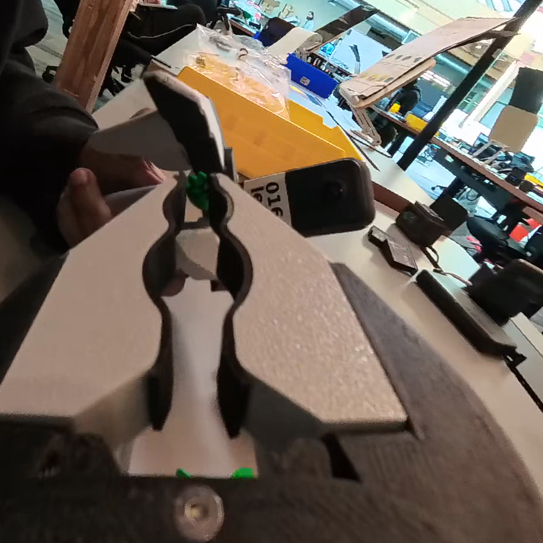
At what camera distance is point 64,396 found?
2.56 inches

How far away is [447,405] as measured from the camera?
0.075 m

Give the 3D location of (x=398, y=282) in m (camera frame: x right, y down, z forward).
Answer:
(0.163, 0.008, 0.614)

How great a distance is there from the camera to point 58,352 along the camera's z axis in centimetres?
7.1

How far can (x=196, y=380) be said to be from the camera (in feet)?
0.901

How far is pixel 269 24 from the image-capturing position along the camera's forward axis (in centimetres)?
259.9

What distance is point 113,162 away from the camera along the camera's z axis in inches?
10.32

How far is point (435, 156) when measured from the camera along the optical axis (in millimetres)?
3294

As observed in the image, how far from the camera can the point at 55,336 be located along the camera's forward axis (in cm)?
7.3

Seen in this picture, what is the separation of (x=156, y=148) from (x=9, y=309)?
0.141 meters

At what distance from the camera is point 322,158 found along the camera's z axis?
597 millimetres

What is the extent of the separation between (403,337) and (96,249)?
65 mm

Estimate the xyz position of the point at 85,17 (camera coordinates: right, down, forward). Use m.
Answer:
(-0.805, -1.113, 1.643)

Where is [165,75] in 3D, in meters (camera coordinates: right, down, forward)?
(-0.036, -0.067, 0.134)
